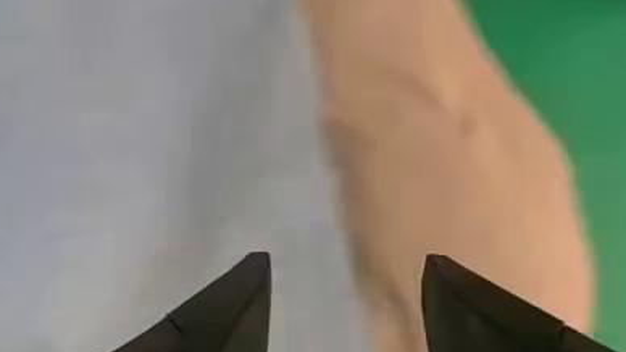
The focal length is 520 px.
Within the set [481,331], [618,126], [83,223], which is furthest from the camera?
[618,126]

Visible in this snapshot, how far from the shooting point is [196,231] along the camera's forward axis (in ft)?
0.825

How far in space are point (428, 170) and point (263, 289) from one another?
0.607 feet

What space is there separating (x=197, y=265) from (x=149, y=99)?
3.56 inches

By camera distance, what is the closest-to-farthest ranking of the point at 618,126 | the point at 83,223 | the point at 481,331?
the point at 481,331, the point at 83,223, the point at 618,126

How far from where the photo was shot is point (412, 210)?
0.254 metres

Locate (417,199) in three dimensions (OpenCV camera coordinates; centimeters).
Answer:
(5.0, 1.1, 25.6)

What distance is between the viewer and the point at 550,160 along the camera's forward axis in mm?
278

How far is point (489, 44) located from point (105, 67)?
226 millimetres

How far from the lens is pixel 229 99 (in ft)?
0.889

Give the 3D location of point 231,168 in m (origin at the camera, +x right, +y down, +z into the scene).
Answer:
(-0.041, -0.004, 0.262)

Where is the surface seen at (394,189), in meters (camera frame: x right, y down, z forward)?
(0.039, 0.007, 0.256)

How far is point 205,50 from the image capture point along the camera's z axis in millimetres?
277

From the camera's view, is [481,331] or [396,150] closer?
[481,331]

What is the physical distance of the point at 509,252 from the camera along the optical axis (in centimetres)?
25.5

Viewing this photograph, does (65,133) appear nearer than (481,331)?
No

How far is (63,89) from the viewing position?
266 mm

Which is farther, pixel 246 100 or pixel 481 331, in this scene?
pixel 246 100

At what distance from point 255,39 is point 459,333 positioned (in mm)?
223

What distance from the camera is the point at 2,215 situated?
0.796 feet

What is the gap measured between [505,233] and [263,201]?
119 mm

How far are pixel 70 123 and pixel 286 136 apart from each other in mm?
111

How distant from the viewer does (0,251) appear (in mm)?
237
